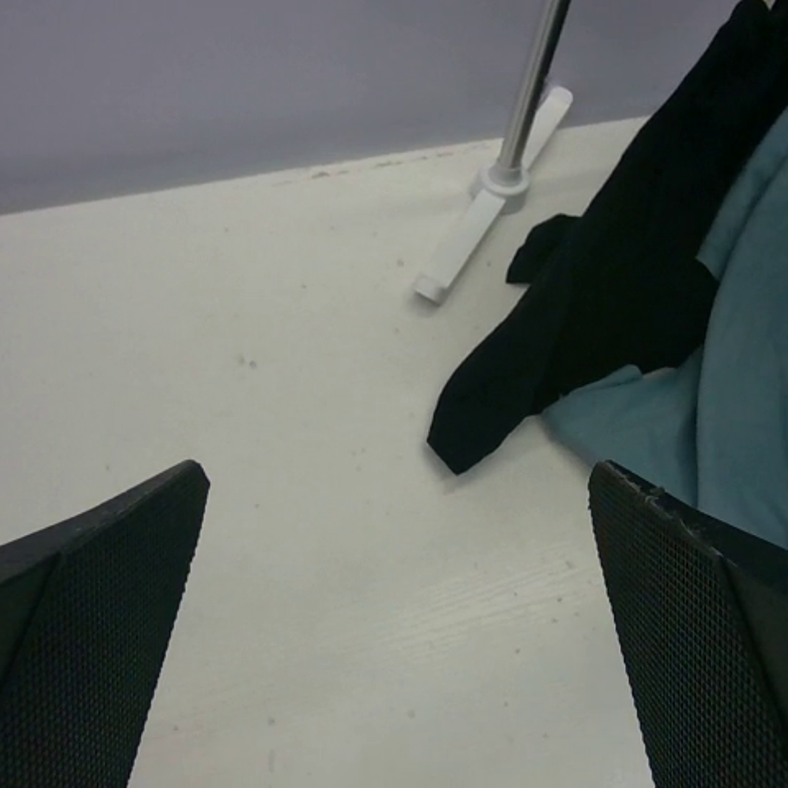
<question>How far ahead of your fingertips is the cloth seen at (654,201), counting only the way the gripper faces? (Unit: cm) Just the number.</question>
<answer>28.8</answer>
<question>Which way to the cloth seen at (654,201) from the tool tip, left or right?</question>
<answer>right</answer>
